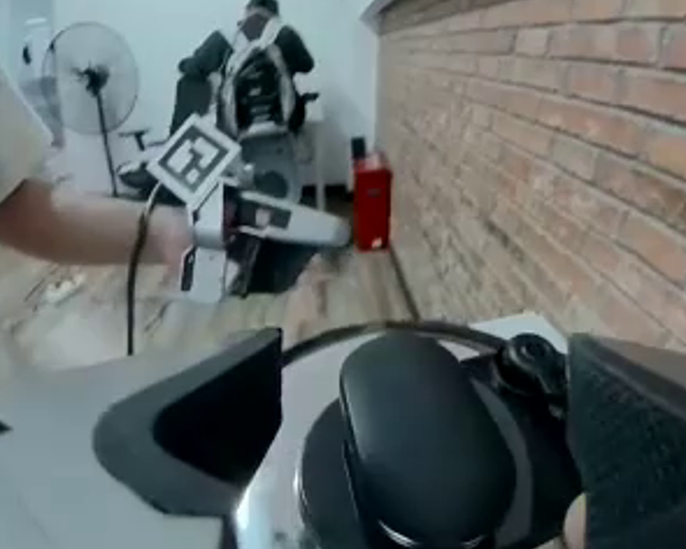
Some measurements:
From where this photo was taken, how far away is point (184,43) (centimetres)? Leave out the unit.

223.7

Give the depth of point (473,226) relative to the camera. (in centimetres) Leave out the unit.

86.9

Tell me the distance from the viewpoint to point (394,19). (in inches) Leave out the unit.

62.9

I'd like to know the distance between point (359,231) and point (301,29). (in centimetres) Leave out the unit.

157.3

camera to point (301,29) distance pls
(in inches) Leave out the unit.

86.3

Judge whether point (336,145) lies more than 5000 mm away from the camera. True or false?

False

